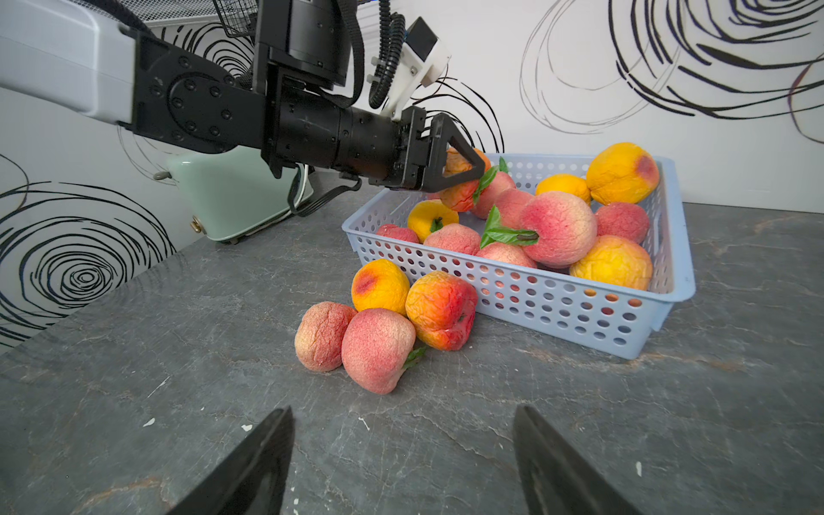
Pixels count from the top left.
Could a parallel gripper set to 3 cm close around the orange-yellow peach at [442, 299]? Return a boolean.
false
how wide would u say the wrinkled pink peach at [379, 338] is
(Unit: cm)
5.7
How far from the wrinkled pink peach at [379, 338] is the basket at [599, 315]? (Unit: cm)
18.6
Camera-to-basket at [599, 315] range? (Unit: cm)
24.2
